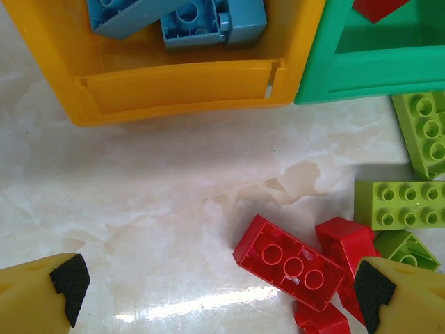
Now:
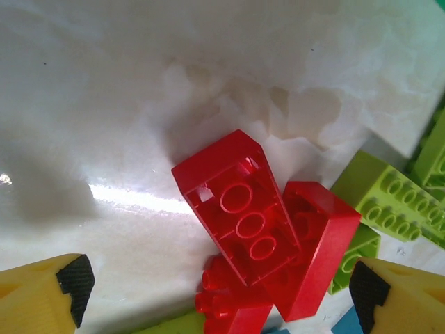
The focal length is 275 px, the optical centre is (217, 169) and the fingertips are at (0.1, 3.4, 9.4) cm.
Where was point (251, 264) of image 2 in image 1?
[315, 294]
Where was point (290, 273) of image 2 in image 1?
[351, 290]
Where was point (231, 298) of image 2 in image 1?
[313, 324]
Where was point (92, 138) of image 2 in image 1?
[186, 256]
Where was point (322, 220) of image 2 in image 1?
[339, 244]
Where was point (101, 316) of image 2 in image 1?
out of view
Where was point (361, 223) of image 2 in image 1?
[383, 230]
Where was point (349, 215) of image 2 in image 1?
[355, 231]
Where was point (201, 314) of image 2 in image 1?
out of view
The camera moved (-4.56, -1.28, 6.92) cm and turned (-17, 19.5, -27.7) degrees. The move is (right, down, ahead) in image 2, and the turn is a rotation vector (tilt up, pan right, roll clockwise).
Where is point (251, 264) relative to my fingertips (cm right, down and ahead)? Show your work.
In image 1: (315, 294)
Lens distortion: small
Without the rotation = (315, 294) rotated by (17, -19.5, 27.7) degrees = (174, 211)
Disparity in x = 174 - 251 = -77 px
Pixels from centre = 174 - 217 = -43 px
Depth = (focal length × move right - pixels from centre × move ahead) / disparity = (275 × (-4.56) - (-43) × 6.92) / (-77) = (-1254 - (-297.56)) / (-77) = -956.44 / (-77) = 12.4 cm
Right of the camera = (x - centre x) × depth / focal length = (251 - 217) × 12.4 / 275 = 1.5 cm
Down from the camera = (y - centre y) × depth / focal length = (264 - 169) × 12.4 / 275 = 4.3 cm
Offset = (right, down, depth) - fingertips = (1.5, 4.3, 12.4) - (0.1, 3.4, 9.4) = (1.4, 0.9, 3.0) cm
Between the fingers? no
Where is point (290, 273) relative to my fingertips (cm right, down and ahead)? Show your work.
In image 1: (351, 290)
Lens distortion: small
Without the rotation = (351, 290) rotated by (17, -19.5, 27.7) degrees = (203, 219)
Disparity in x = 203 - 290 = -87 px
Pixels from centre = 203 - 217 = -14 px
Depth = (focal length × move right - pixels from centre × move ahead) / disparity = (275 × (-4.56) - (-14) × 6.92) / (-87) = (-1254 - (-96.88)) / (-87) = -1157.12 / (-87) = 13.3 cm
Right of the camera = (x - centre x) × depth / focal length = (290 - 217) × 13.3 / 275 = 3.5 cm
Down from the camera = (y - centre y) × depth / focal length = (273 - 169) × 13.3 / 275 = 5.0 cm
Offset = (right, down, depth) - fingertips = (3.5, 5.0, 13.3) - (0.1, 3.4, 9.4) = (3.4, 1.6, 3.9) cm
Between the fingers? no
